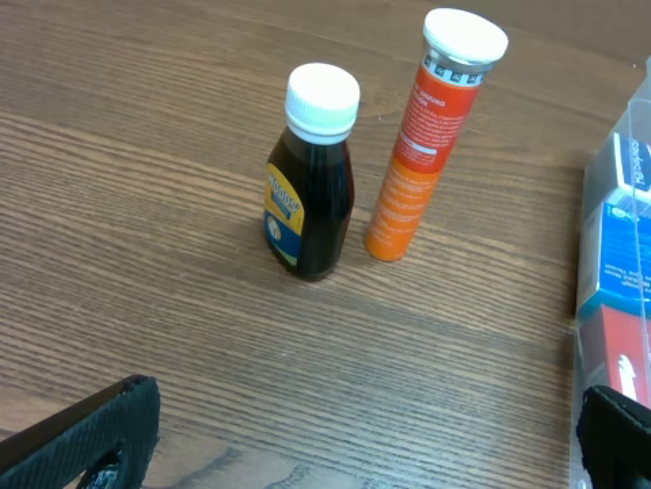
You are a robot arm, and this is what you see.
Q1. Is the white cap at (322, 101) more than 0.6 inches wide, edge to edge?
A1. Yes.

Q2. 4 inches of clearance, enough for the dark bottle?
A2. Yes.

